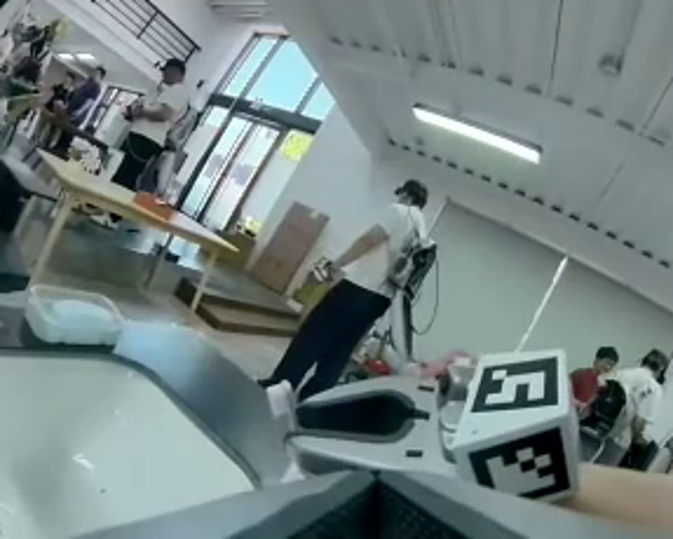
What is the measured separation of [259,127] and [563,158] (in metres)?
4.674

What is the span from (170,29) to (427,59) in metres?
5.967

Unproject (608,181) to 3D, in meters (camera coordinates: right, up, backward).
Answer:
(2.298, 0.804, -2.509)

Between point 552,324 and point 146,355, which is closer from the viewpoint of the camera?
point 146,355

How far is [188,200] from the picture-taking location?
6.047 meters

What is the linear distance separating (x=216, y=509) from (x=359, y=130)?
4389 mm

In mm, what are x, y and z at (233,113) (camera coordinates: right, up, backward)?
(-1840, 2765, -6016)

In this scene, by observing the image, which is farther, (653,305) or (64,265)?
(653,305)

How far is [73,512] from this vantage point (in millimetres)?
224

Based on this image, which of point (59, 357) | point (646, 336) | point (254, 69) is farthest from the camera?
point (254, 69)

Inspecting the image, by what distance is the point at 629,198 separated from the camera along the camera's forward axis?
2.483 m

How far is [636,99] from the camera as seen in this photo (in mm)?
1612

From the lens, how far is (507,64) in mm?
2117

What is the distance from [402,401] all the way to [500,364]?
0.079 metres

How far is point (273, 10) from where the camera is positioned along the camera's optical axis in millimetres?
2513

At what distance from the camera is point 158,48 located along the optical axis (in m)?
6.064

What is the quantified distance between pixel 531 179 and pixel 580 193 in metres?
0.538

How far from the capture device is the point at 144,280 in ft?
9.026

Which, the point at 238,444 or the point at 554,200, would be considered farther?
the point at 554,200

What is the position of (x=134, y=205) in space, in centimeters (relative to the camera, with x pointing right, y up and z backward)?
(-115.0, 37.8, -190.5)

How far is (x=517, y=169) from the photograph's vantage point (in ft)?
10.918

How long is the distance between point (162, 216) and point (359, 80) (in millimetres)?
2511

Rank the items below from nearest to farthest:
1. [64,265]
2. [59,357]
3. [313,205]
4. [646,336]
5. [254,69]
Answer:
[59,357] < [64,265] < [646,336] < [313,205] < [254,69]
